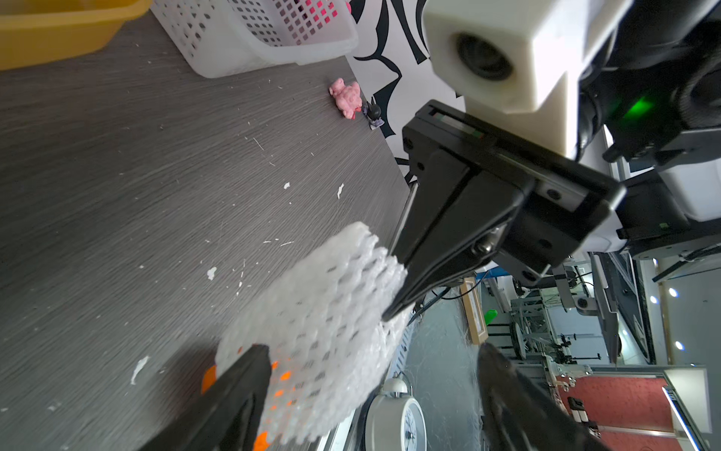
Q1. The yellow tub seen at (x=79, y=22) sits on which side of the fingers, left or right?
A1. left

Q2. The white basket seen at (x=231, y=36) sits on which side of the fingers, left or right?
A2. left

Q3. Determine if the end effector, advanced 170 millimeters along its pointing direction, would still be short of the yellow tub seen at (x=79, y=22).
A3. No.

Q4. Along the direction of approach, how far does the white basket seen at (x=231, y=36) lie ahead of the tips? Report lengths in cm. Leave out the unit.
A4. 18.5

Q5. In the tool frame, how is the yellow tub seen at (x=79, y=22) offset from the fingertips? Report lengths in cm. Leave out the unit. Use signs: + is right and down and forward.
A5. (-16.3, -11.6, 11.2)

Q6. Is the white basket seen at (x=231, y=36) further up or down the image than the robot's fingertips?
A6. Up.

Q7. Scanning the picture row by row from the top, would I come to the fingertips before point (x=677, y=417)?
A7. Yes.

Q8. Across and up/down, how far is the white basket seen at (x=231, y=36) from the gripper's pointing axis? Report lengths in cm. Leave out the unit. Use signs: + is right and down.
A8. (-11.2, -11.9)

